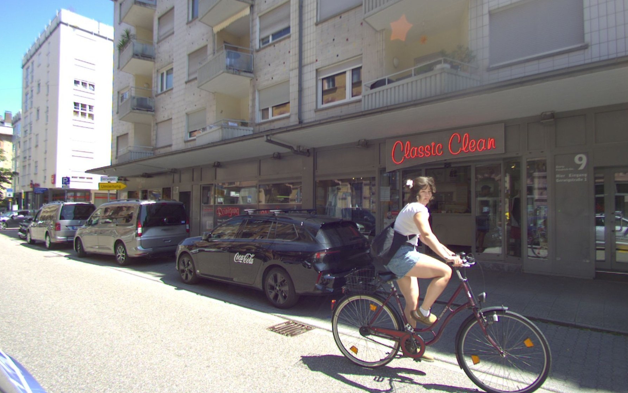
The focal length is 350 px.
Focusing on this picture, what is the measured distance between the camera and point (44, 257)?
1130cm

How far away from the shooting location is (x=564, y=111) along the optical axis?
761 cm

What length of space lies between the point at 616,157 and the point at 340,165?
6.48m

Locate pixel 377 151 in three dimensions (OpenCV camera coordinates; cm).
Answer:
(183, -127, 1036)

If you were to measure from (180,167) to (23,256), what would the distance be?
7.23 m

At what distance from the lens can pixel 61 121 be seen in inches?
1208

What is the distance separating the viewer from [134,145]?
19724 millimetres

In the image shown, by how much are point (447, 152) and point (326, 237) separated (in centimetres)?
516

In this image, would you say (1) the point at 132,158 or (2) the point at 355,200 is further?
(1) the point at 132,158

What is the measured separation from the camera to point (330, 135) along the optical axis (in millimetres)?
10202

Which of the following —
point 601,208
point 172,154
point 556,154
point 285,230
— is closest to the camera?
point 285,230

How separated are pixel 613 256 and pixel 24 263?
1432 centimetres

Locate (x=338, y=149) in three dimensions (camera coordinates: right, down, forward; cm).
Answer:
(75, -143, 1125)

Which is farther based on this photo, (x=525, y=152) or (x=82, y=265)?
(x=82, y=265)

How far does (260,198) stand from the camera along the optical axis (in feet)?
44.1

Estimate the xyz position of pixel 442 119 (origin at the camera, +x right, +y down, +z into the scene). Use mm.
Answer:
(3030, -1778, 8492)

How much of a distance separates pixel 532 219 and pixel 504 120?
2.41 m

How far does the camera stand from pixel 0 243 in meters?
15.9

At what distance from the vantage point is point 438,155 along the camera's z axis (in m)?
9.13

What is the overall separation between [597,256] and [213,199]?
45.9ft

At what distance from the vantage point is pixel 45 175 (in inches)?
1292

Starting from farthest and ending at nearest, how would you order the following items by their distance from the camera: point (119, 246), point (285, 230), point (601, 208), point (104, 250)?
point (104, 250)
point (119, 246)
point (601, 208)
point (285, 230)

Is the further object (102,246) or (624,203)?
(102,246)
